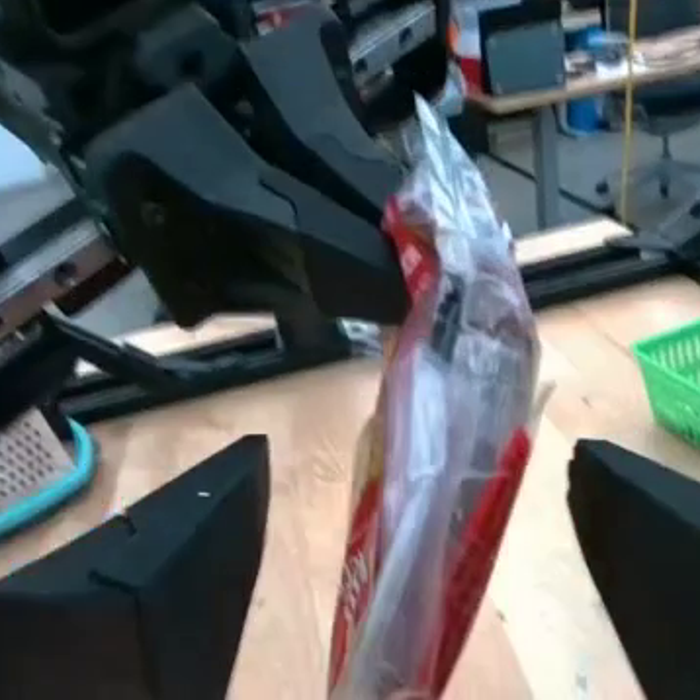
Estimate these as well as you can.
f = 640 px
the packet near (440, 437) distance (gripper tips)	0.024m
